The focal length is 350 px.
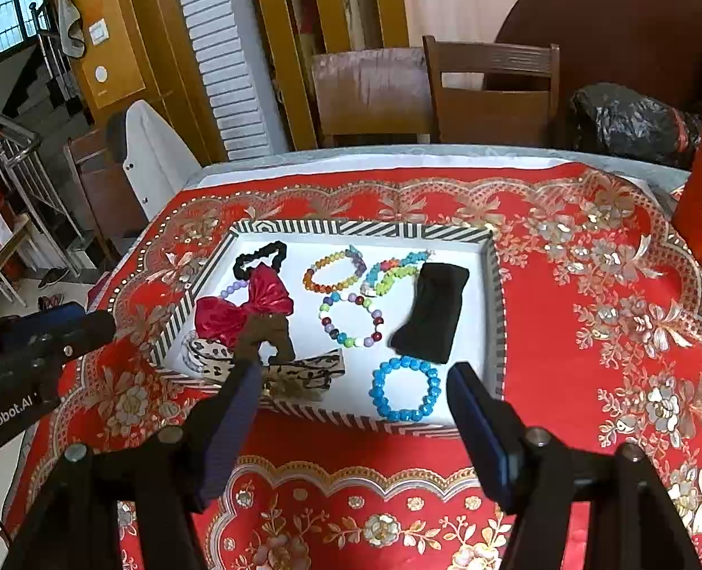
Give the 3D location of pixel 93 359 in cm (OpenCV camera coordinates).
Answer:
(-33.9, 10.1, 35.8)

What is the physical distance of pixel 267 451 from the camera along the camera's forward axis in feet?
0.875

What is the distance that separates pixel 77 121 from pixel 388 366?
11.975 feet

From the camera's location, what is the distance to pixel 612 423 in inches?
8.85

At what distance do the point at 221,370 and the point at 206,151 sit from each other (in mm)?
1105

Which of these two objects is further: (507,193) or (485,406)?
(507,193)

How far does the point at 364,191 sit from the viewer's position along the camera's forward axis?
514 millimetres

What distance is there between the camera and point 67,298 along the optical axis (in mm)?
1687

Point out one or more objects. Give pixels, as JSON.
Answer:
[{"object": "blue bead bracelet", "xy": [404, 391]}]

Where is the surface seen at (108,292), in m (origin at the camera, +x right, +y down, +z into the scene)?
(-0.375, 0.014, 0.441)

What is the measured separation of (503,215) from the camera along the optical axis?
17.11 inches

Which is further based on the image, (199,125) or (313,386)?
(199,125)

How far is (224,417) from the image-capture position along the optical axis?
0.290ft

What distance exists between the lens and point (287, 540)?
0.692ft

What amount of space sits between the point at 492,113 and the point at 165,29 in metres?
1.067

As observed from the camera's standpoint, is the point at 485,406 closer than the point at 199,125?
Yes

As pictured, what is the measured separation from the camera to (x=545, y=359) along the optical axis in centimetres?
28.5

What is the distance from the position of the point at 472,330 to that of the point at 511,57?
824mm
